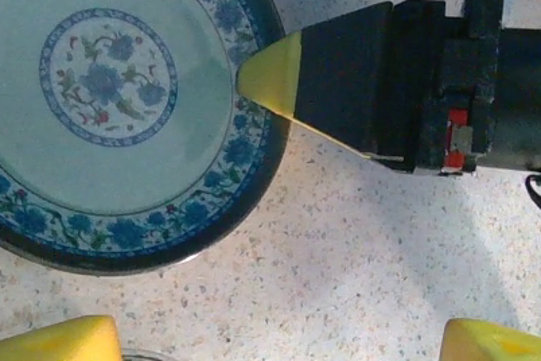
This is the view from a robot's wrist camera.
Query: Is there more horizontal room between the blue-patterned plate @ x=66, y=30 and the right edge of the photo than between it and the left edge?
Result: yes
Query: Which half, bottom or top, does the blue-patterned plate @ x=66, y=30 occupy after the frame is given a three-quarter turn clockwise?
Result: bottom
